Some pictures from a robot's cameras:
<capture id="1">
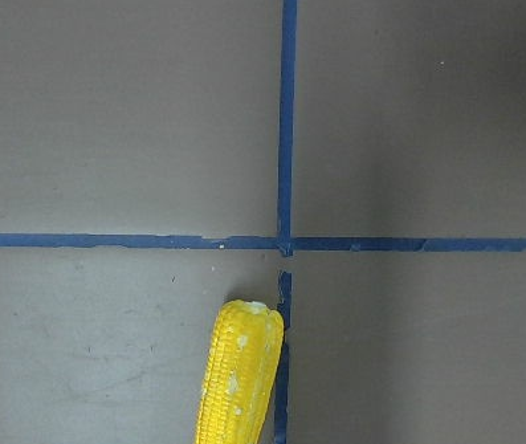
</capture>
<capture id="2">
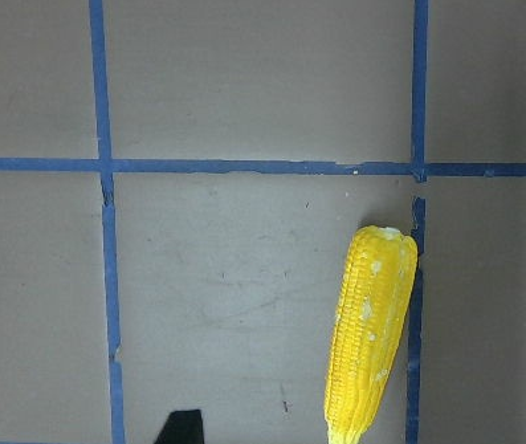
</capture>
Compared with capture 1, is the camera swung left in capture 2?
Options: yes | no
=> yes
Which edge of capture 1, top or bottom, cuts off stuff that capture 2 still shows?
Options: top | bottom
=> bottom
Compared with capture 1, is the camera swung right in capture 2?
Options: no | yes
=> no
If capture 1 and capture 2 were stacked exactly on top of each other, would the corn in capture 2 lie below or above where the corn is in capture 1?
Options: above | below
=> above
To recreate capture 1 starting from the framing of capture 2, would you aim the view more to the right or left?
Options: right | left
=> right
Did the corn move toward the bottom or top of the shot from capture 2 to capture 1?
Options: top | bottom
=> bottom
